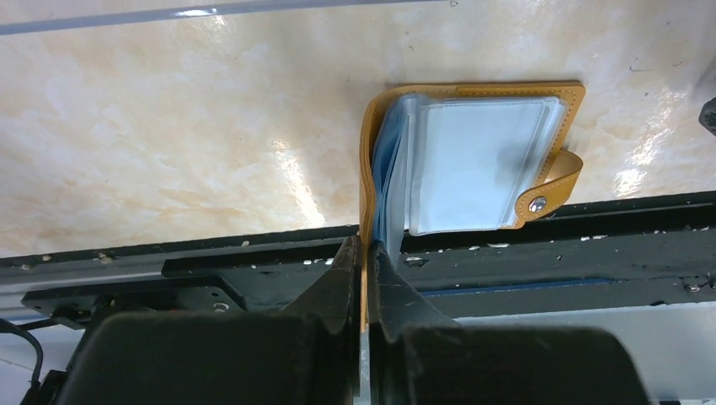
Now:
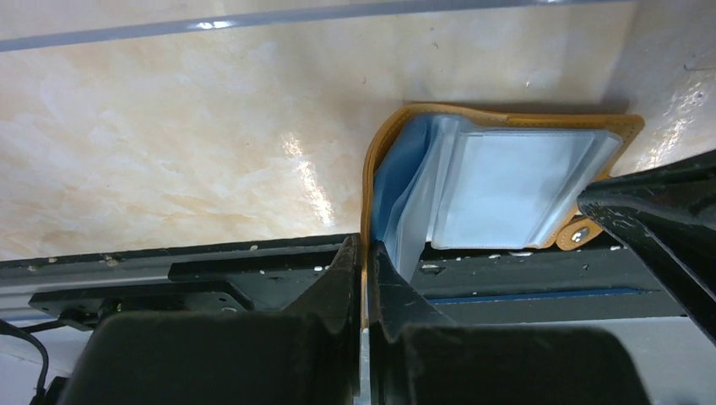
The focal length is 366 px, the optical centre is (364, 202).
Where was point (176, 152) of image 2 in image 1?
[173, 147]
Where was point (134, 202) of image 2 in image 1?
[131, 196]
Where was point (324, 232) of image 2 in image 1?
[313, 225]
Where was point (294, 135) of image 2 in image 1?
[284, 130]
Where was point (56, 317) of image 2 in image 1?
[48, 316]
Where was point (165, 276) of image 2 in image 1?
[158, 272]
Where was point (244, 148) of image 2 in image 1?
[237, 143]
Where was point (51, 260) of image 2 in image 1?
[45, 258]
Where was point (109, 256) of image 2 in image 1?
[103, 254]
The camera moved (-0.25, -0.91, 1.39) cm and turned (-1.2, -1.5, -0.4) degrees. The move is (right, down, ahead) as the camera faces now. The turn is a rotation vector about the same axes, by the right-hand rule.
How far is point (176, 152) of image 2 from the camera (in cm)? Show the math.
Match in image 1: (173, 147)
Lens distortion: small
With the camera's turn undone = (173, 147) rotated by (1.2, 1.5, 0.4) degrees = (185, 139)
Shift in y = 139 − 152 = -13 px
Pixels from centre = 139 − 202 = -63 px
Depth = (focal length × move down − pixels from centre × move ahead) ÷ shift = (366 × (-0.91) − (-63) × 1.39) ÷ (-13) = (-333.06 − (-87.57)) ÷ (-13) = -245.49 ÷ (-13) = 18.9 cm
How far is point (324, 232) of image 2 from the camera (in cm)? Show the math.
Match in image 1: (313, 225)
Lens distortion: small
With the camera's turn undone = (313, 225) rotated by (1.2, 1.5, 0.4) degrees = (323, 217)
Shift in y = 217 − 232 = -15 px
Pixels from centre = 217 − 202 = 15 px
Depth = (focal length × move down − pixels from centre × move ahead) ÷ shift = (366 × (-0.91) − 15 × 1.39) ÷ (-15) = (-333.06 − 20.85) ÷ (-15) = -353.91 ÷ (-15) = 23.6 cm
